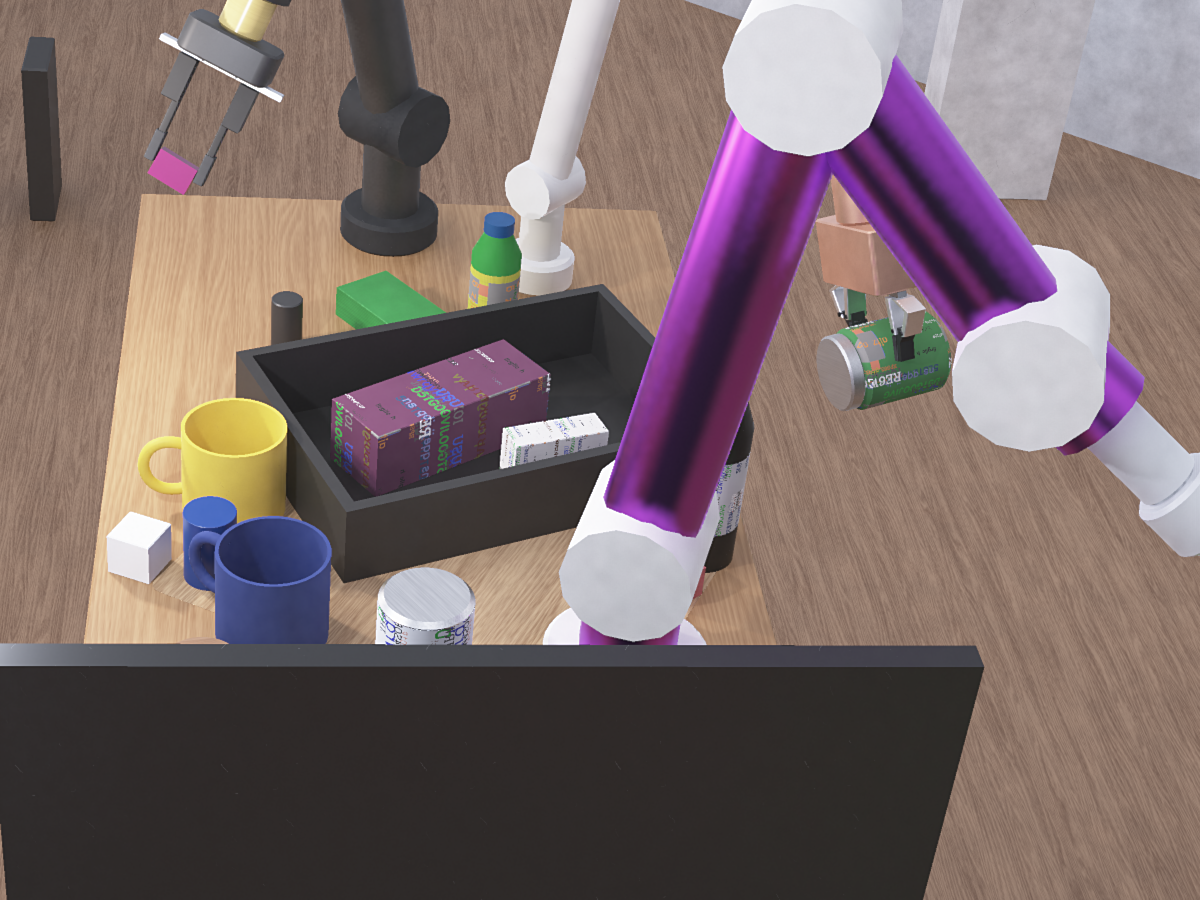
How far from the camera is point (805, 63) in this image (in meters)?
1.342

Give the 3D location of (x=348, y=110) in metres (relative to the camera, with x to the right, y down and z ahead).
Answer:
(-0.259, -0.350, 2.193)

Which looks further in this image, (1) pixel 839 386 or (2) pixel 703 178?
(2) pixel 703 178

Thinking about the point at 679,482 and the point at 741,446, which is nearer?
the point at 679,482

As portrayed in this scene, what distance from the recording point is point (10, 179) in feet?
13.925

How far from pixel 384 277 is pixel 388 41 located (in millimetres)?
234

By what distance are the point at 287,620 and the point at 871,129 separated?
2.018ft

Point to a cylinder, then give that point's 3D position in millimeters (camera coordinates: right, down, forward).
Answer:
[286, 317], at (-301, -127, 2043)

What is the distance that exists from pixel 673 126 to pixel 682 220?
435 mm

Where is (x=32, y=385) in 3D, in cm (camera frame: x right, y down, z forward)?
(-97.6, -11.1, 365.9)

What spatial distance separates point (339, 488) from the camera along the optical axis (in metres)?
1.775

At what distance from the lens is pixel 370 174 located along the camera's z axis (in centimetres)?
222.3

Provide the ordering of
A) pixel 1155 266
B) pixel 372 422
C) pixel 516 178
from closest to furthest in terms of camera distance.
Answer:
pixel 372 422 → pixel 516 178 → pixel 1155 266

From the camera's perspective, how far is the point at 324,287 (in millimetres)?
2184

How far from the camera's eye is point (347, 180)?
14.373 ft

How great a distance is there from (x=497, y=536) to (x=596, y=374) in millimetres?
300

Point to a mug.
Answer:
[228,474]

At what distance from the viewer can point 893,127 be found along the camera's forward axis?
1380 millimetres

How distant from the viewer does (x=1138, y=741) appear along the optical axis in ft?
10.429
